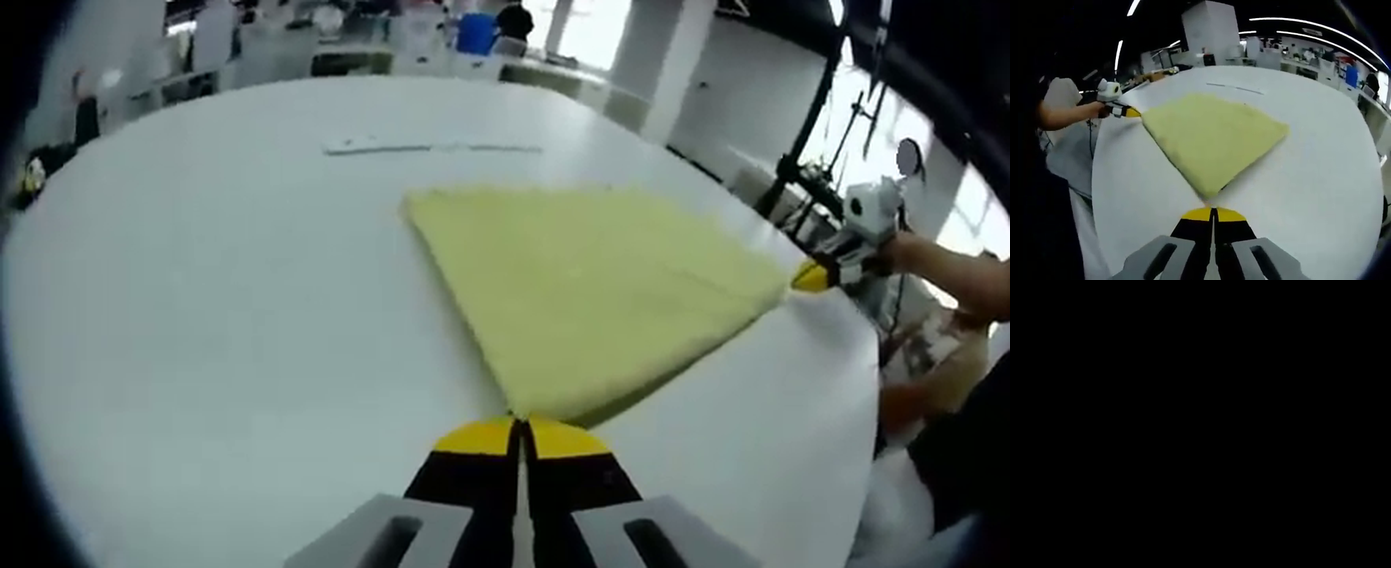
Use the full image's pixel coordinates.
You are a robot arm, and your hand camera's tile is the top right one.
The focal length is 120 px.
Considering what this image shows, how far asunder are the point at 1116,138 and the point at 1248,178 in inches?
15.84

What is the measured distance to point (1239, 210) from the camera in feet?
0.422

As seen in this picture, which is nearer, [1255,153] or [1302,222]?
[1302,222]

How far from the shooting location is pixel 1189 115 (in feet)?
0.997

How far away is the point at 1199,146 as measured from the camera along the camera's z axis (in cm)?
21.2

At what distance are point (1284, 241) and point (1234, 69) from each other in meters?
0.978

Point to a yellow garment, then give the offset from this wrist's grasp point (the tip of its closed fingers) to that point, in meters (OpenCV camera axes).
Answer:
(1210, 137), offset (-0.012, -0.078, 0.097)

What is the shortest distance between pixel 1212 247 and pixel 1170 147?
0.180 m

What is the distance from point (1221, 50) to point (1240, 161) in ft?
10.292

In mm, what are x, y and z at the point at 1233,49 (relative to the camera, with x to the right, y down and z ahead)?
(470, -2112, 1937)

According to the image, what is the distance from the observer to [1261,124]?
225 mm

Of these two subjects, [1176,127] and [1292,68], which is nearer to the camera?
[1176,127]

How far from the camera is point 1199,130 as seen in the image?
0.248 metres

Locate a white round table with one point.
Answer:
(1321, 175)

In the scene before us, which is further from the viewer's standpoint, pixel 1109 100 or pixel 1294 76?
pixel 1294 76

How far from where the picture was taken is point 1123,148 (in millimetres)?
263

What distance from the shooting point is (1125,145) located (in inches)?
10.73

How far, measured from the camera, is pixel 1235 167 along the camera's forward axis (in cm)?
16.7

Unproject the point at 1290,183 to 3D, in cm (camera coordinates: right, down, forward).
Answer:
(10.6, 4.5, 13.7)
